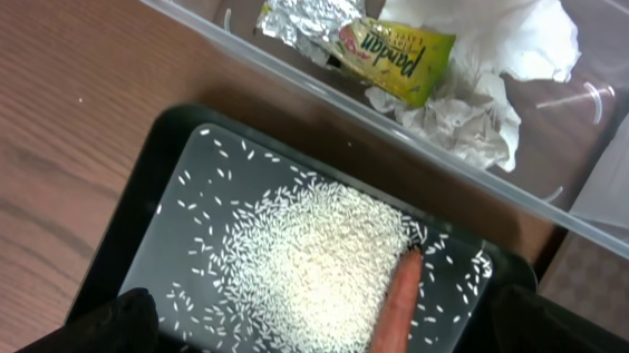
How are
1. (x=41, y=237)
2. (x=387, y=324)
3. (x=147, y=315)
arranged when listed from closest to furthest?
1. (x=147, y=315)
2. (x=387, y=324)
3. (x=41, y=237)

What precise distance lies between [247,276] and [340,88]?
6.02 inches

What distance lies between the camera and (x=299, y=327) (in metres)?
0.268

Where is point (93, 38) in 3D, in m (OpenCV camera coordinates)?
(-0.160, -0.100, 0.263)

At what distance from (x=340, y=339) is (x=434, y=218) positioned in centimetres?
11.3

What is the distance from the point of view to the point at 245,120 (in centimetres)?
26.6

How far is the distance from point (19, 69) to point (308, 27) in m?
0.211

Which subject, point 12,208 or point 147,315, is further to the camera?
point 12,208

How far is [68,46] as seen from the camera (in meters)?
0.263

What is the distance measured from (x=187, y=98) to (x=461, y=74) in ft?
0.619

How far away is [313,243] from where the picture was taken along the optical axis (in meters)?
0.262

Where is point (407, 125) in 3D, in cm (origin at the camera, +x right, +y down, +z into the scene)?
(5.8, -3.2, 22.5)

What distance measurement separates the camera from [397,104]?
0.767ft

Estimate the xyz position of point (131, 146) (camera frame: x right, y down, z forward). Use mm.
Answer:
(-134, -22, 267)

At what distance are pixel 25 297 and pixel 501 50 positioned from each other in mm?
381

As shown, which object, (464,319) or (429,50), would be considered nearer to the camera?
(429,50)

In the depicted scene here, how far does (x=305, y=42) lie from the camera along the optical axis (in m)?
0.248

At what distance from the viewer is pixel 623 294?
0.270 meters

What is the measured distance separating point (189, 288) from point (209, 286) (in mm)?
15

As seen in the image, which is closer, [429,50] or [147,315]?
[147,315]

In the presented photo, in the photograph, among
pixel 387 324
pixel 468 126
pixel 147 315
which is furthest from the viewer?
pixel 387 324

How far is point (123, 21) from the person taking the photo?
0.263m

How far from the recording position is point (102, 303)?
25.6 cm
